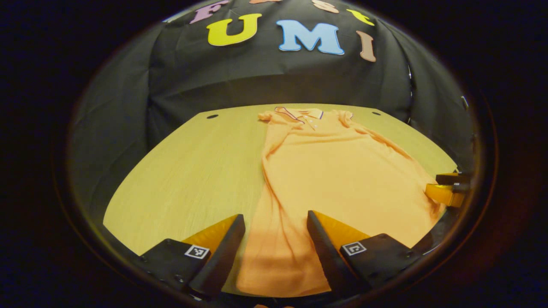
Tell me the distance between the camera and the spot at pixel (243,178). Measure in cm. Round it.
Around 23 centimeters.
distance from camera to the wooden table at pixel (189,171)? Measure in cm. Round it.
Depth: 25 centimeters.
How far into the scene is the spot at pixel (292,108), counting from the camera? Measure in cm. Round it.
It's 68 centimeters away.
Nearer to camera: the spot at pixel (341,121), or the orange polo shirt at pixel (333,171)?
The orange polo shirt at pixel (333,171) is closer to the camera.
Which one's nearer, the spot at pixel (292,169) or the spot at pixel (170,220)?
The spot at pixel (170,220), it seems.
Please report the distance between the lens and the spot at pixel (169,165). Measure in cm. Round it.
I'd say 27 centimeters.
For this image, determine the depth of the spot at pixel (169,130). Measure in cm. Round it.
Close to 82 centimeters.
